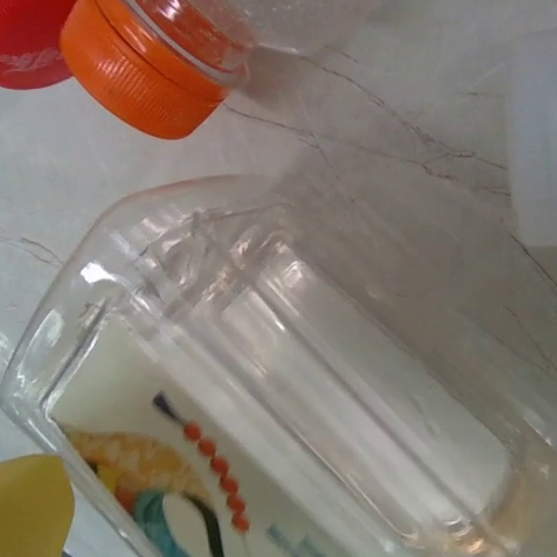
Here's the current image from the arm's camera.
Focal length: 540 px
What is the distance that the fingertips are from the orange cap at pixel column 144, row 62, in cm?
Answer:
Looks like 7.9 centimeters.
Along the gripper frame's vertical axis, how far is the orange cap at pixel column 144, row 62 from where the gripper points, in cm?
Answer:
Shift 6.5 centimeters up.
